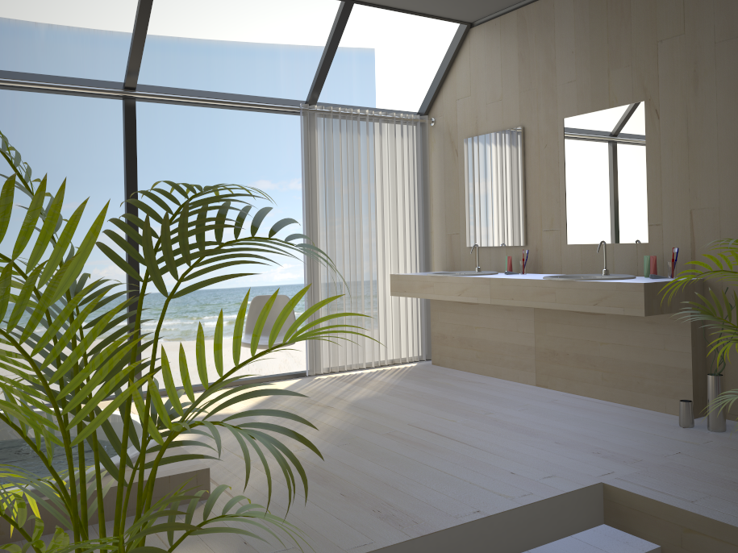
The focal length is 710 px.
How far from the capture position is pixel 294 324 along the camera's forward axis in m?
1.31

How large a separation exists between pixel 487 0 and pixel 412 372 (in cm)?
286

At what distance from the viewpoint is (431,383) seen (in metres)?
5.20

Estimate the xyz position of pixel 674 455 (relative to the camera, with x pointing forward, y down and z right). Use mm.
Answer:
(3309, 827, 1411)

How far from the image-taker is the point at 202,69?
49.7 feet

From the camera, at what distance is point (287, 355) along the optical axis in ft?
52.2

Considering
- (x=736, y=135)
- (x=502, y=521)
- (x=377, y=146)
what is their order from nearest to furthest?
(x=502, y=521)
(x=736, y=135)
(x=377, y=146)

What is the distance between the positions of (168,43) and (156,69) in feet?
2.00

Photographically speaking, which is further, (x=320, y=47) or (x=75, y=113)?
(x=320, y=47)

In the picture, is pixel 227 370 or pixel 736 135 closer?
pixel 736 135

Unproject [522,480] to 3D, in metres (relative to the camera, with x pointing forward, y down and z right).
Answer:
(3.04, 0.86, 0.65)

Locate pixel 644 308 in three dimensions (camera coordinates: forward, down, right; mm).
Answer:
(3722, 167, 1446)

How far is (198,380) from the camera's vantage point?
1535 centimetres

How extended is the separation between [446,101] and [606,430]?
3.15 metres

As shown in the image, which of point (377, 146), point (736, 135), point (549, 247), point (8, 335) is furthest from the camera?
point (377, 146)

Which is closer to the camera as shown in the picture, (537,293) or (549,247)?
(537,293)

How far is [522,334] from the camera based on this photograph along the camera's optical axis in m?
5.07

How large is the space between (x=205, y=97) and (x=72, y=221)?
4.24 m

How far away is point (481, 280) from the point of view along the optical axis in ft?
15.8

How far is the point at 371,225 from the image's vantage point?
577 centimetres

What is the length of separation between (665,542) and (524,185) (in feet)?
9.63

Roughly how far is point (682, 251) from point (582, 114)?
3.81ft

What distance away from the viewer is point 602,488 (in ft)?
9.78
